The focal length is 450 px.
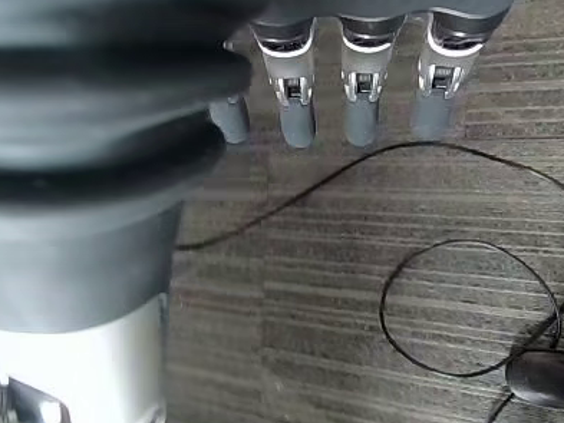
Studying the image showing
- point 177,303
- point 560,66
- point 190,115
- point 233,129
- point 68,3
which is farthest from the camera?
point 177,303

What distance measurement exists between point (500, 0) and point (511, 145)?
531 mm

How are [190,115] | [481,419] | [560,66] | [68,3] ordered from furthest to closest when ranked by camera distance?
[481,419]
[560,66]
[190,115]
[68,3]

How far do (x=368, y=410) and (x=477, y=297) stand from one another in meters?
0.24

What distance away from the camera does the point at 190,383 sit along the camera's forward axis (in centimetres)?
82.2

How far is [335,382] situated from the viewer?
0.70 metres

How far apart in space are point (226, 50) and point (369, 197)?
1.984 feet

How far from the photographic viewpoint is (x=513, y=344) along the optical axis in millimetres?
579

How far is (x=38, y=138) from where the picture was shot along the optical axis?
0.05m

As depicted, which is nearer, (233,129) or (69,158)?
(69,158)

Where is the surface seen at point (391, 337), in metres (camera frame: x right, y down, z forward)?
(0.159, 0.184, 0.650)

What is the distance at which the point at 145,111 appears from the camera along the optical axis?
56 millimetres

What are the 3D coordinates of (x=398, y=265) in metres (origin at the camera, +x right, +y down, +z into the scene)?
(0.168, 0.079, 0.640)

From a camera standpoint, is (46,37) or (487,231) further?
(487,231)

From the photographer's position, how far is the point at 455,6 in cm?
9.7

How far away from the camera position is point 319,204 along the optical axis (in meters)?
0.69

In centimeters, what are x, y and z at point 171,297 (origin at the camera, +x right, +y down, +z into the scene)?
(-19.6, 15.4, 83.3)

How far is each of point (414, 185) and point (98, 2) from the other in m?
0.61

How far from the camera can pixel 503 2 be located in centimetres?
9.7

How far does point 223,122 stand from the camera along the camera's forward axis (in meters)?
0.17

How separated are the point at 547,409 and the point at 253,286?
453 mm

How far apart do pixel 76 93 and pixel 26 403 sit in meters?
0.04
